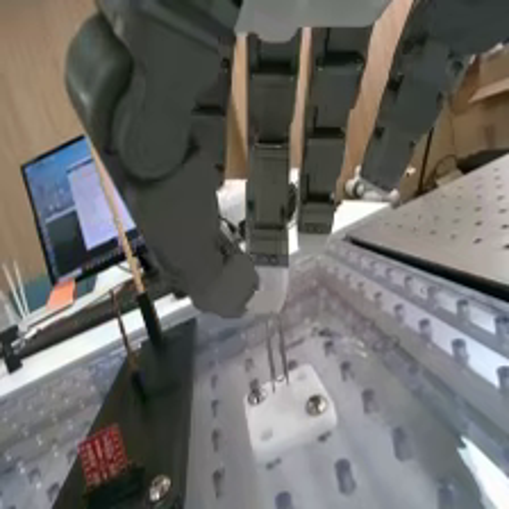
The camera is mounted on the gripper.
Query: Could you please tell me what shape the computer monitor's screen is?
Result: Rectangular, seen at an angle
Query: Tell me the distance from the viewpoint to the small white block near [285, 414]. [inches] Roughly is fine. Leave out the unit.
Result: 6
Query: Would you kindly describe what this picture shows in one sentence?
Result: A dark robotic hand reaches down over a clear, studded plastic surface, with its fingertips near two metal pins standing on a white block, while a computer monitor sits in the background.
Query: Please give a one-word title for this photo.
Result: Robotics
